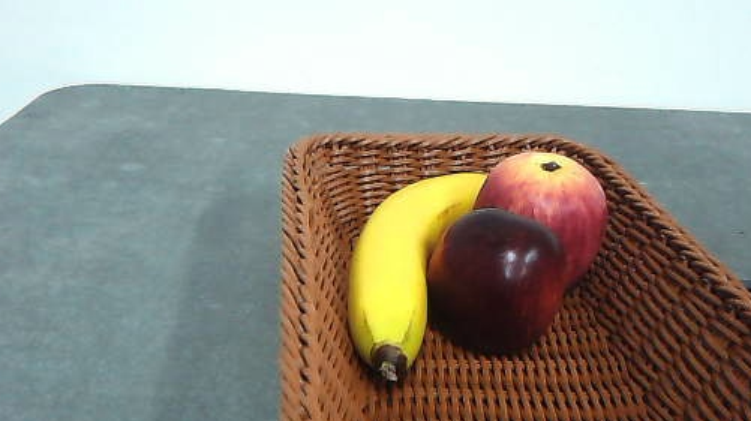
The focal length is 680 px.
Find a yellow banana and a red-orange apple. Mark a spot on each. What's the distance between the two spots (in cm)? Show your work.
Yellow banana: pixel (400, 234), depth ≈ 35.5 cm
Red-orange apple: pixel (543, 186), depth ≈ 34.2 cm
Difference across the image ≈ 7.4 cm
Depth difference = 35.5 - 34.2 = 1.3 cm
Straight-line distance = √(difference across the image² + depth difference²) = √(7.4² + 1.3²) = 7.5 cm
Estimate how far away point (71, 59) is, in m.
0.695
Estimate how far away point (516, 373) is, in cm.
31.7
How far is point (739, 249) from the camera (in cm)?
45.9
